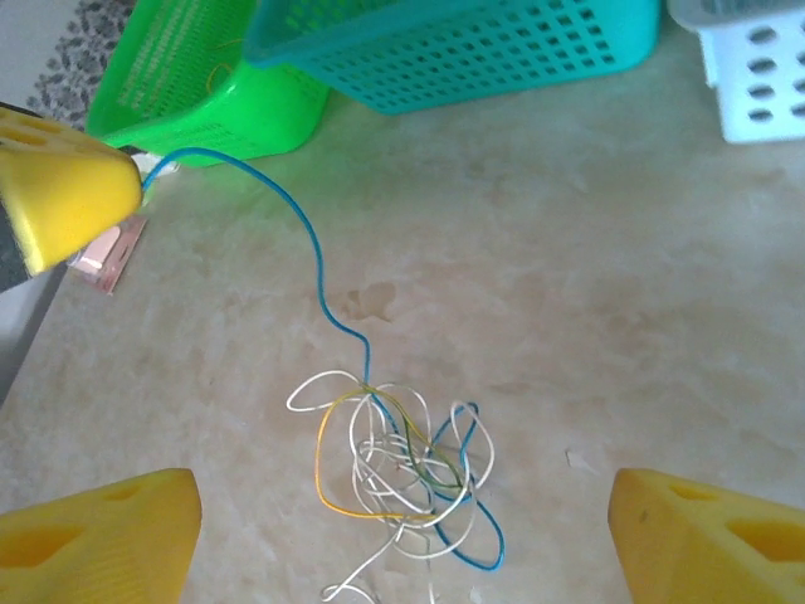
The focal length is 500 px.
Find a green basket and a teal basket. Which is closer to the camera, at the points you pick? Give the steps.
Green basket: pixel (177, 88), depth ≈ 53.0 cm
Teal basket: pixel (404, 55), depth ≈ 28.6 cm
Comparison: 28.6 < 53.0
Answer: teal basket
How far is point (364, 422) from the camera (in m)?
0.295
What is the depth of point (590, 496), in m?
0.215
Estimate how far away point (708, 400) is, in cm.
20.3
